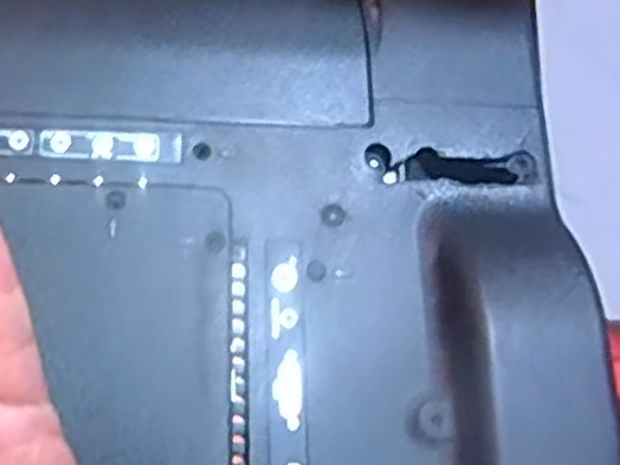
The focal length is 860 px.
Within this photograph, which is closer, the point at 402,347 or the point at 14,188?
the point at 14,188

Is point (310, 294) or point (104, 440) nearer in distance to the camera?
point (104, 440)

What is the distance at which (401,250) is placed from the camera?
29.0 centimetres

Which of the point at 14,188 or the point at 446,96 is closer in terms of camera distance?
the point at 14,188

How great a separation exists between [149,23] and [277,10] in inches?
1.91

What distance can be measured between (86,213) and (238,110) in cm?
7.0

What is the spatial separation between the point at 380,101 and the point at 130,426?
140mm

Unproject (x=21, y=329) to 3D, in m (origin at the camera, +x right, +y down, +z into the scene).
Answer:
(-0.068, 0.023, 0.201)

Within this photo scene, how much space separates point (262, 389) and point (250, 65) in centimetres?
11.1

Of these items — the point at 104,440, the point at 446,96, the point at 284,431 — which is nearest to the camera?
the point at 104,440

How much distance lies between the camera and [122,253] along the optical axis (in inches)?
9.89

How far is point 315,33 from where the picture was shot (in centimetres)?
31.1

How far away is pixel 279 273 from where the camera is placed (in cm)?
28.3

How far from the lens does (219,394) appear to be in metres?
0.25

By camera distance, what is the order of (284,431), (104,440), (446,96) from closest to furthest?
(104,440)
(284,431)
(446,96)

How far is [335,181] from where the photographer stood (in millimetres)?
293

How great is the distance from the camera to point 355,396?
0.28 m

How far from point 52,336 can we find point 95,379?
1.7 centimetres

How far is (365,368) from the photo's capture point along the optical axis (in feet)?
0.92

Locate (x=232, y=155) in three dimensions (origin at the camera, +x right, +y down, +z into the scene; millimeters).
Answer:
(-26, -26, 289)

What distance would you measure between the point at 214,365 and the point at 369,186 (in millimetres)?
84

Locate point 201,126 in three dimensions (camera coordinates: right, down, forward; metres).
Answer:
(-0.037, -0.036, 0.289)

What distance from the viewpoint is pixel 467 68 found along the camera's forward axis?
31.3 centimetres
